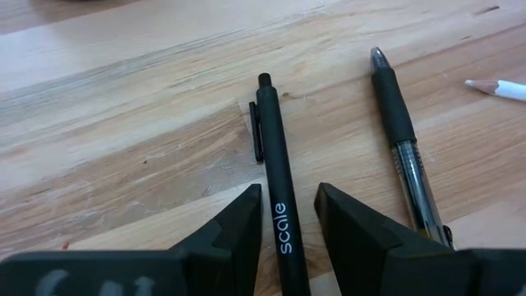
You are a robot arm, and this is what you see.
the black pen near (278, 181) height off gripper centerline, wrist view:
Up: 9mm.
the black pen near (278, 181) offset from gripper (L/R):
Left: 5mm.
